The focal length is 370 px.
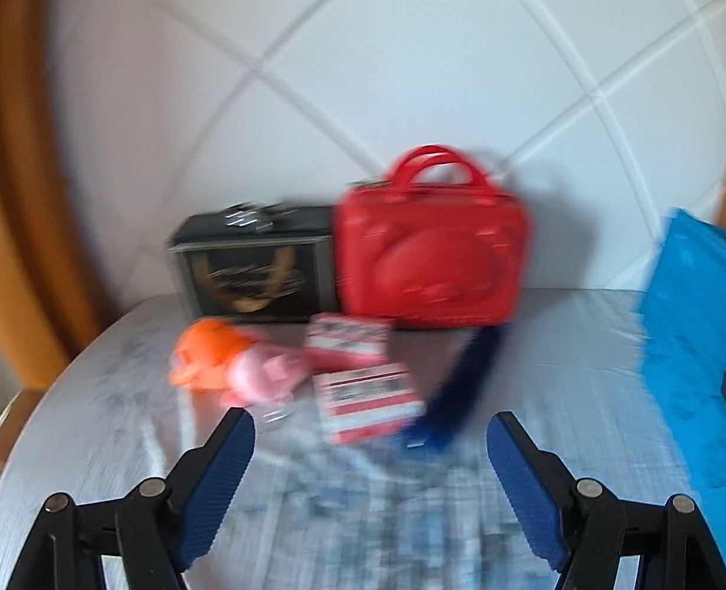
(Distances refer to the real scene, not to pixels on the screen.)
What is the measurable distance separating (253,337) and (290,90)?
0.382 meters

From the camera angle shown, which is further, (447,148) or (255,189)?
(255,189)

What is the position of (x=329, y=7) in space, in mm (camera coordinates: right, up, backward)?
(-51, 438, -423)

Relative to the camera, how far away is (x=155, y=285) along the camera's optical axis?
2.246 ft

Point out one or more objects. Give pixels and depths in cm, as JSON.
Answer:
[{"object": "red bag", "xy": [431, 255], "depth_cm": 48.7}, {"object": "bed", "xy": [339, 539], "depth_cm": 32.0}, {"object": "orange toy", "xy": [206, 358], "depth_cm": 45.1}, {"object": "blue strap", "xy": [458, 391], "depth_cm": 48.1}]

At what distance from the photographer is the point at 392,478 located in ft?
1.252

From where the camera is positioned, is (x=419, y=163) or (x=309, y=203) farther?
(x=309, y=203)

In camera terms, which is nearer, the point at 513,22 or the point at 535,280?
the point at 513,22

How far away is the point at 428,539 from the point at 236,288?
17.89 inches

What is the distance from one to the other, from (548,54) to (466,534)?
707 mm

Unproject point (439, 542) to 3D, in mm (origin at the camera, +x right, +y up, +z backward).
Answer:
(81, -259, -313)

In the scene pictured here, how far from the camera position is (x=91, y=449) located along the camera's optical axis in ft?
1.252

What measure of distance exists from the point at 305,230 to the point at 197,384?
26.9cm

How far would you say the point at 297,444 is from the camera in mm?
421

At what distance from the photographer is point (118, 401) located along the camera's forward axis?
0.459 meters

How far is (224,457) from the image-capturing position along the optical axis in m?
0.086

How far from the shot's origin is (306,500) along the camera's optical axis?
35.8 cm

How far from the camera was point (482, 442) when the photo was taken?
41.8cm
